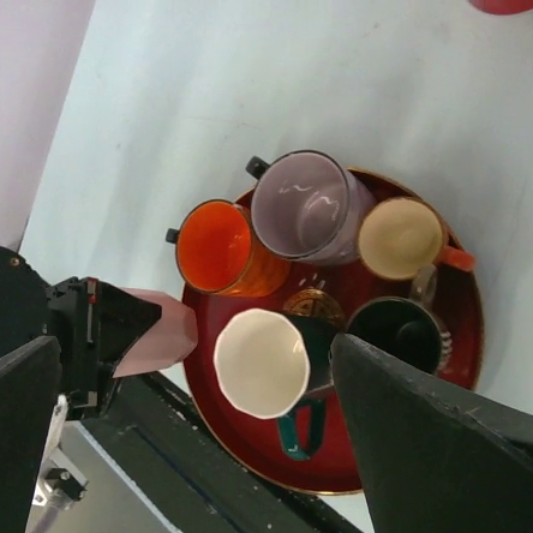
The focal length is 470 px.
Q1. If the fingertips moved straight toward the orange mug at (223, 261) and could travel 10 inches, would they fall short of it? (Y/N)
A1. Y

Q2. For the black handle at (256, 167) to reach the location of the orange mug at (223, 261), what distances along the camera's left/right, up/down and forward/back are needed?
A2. Left: 1.0 inches, then down: 3.2 inches, then forward: 2.6 inches

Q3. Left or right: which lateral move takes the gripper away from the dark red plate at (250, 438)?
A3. Left

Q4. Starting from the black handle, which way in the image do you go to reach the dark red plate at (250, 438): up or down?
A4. Down

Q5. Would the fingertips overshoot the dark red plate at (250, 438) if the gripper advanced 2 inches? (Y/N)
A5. N

